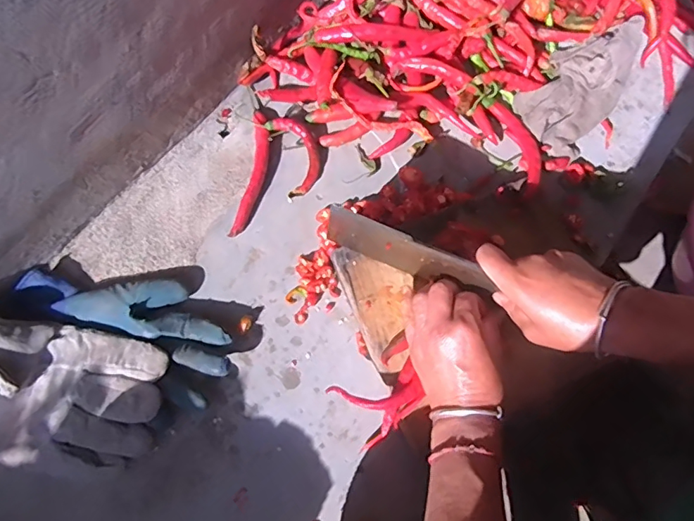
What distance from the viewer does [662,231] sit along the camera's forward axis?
81.6 centimetres

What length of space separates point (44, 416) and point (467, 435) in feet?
1.235

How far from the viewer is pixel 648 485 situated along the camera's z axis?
2.326 ft

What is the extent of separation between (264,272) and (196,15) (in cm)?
26.1

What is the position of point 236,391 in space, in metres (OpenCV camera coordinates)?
(-0.105, 0.124, 0.490)

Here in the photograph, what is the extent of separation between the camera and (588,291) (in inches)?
14.26

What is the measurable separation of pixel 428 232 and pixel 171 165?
29.8cm

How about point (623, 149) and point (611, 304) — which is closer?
point (611, 304)

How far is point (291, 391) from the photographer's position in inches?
19.36

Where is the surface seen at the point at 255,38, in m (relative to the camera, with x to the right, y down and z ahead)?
(-0.103, -0.254, 0.561)

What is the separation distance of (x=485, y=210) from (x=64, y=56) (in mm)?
407

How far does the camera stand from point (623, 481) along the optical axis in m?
0.718

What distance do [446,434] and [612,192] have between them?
0.352 m

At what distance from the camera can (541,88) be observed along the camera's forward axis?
1.859 ft

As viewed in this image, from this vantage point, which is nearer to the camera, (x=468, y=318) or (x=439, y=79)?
(x=468, y=318)

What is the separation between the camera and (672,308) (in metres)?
0.332

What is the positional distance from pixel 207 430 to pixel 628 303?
1.234 ft

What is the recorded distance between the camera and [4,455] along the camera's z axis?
0.465 metres

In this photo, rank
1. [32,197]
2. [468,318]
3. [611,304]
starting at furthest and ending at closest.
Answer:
[32,197] > [468,318] > [611,304]

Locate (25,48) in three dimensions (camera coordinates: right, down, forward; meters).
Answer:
(-0.236, -0.156, 0.370)

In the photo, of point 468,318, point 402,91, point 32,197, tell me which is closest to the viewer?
point 468,318

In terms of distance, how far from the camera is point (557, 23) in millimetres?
619
